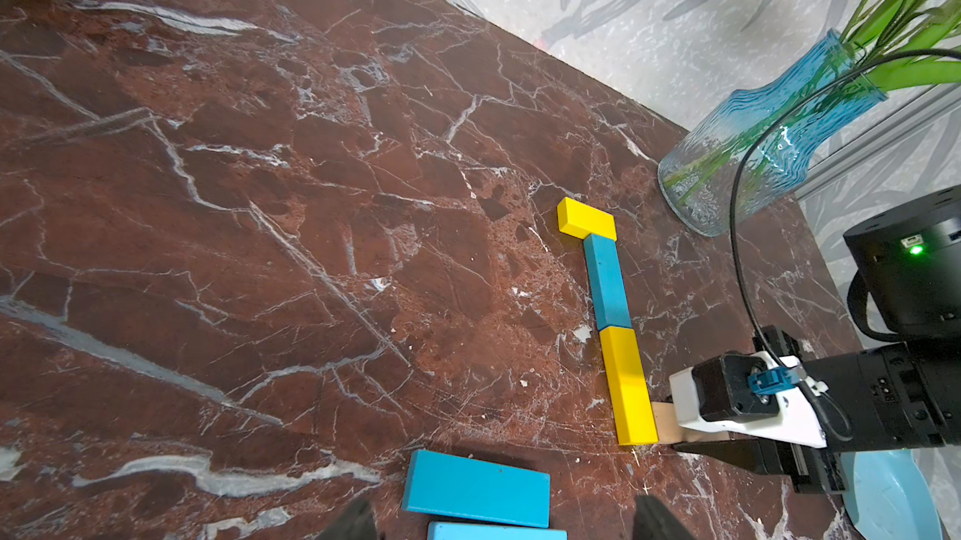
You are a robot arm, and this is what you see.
Estimate depth: the long yellow block at pixel 633,410.
[1] 51.0 centimetres [2] 29.6 centimetres [3] 87.6 centimetres [4] 150.7 centimetres
Answer: [2] 29.6 centimetres
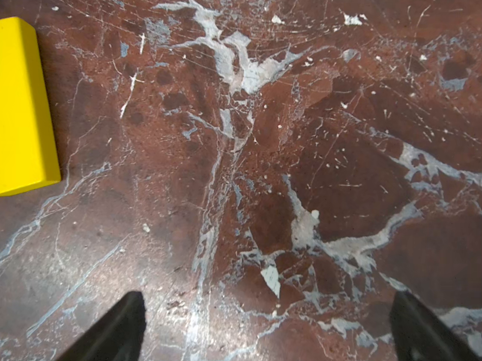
Estimate depth: the long yellow block at pixel 2,45.
[1] 10.0 centimetres [2] 16.3 centimetres [3] 6.2 centimetres [4] 3.8 centimetres
Answer: [2] 16.3 centimetres
